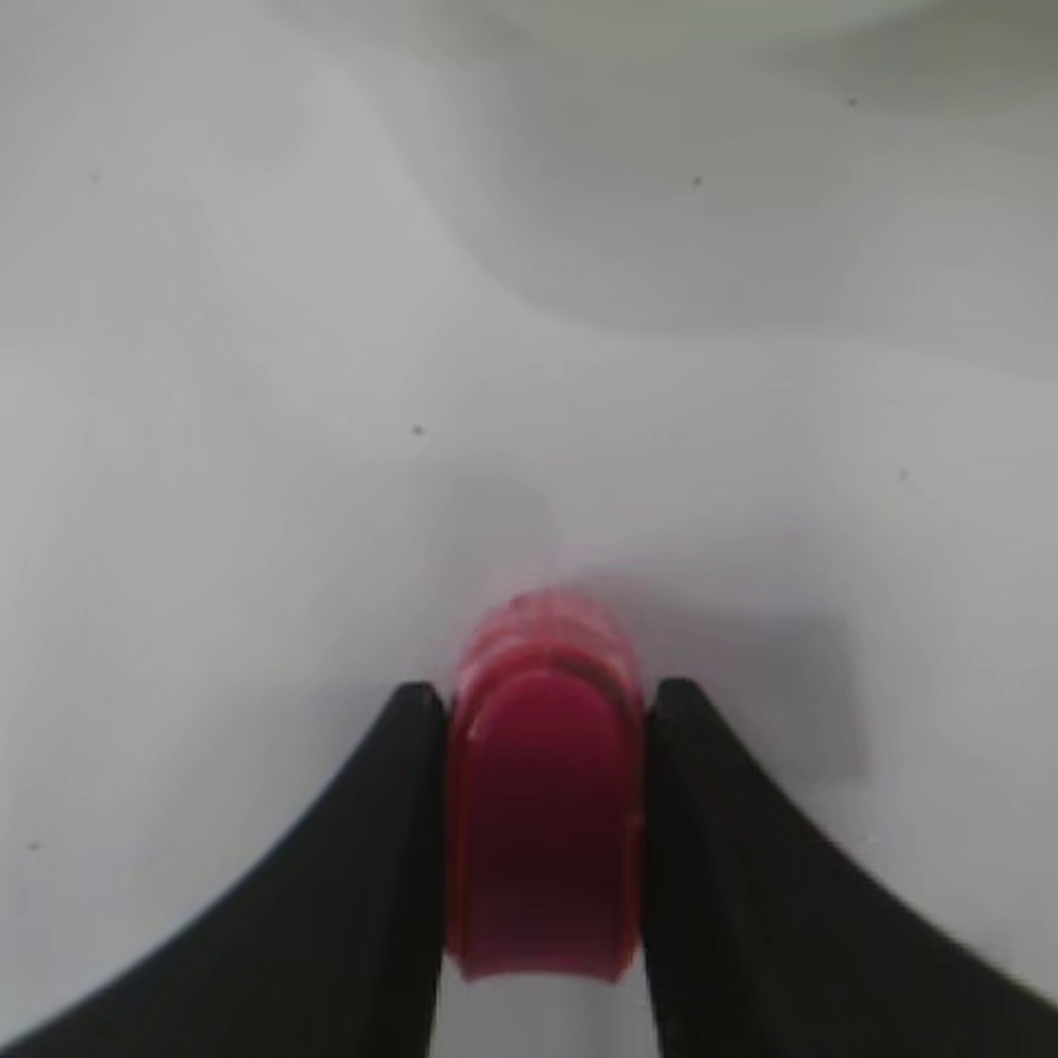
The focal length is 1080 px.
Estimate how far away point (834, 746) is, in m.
0.133
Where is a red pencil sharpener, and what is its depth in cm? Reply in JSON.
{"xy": [545, 849], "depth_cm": 10.4}
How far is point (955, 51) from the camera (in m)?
0.130
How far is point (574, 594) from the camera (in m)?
0.132
